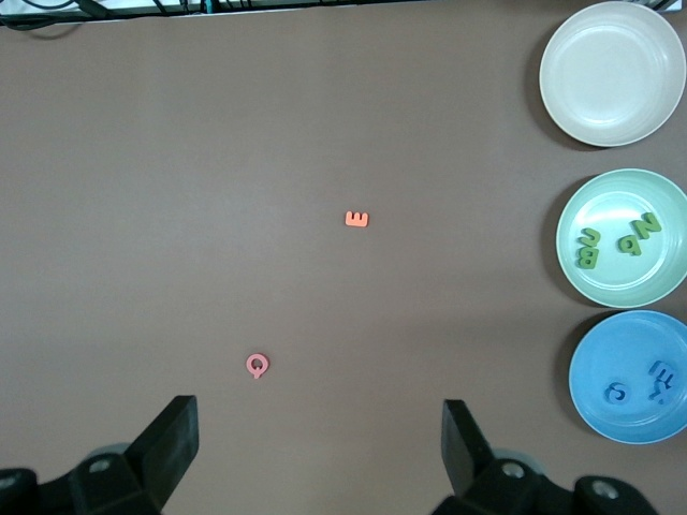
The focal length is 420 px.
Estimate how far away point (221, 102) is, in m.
0.625
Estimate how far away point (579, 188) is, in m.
0.612
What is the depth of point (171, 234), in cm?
63.9
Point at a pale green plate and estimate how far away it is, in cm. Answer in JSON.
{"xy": [607, 268], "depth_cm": 60.9}
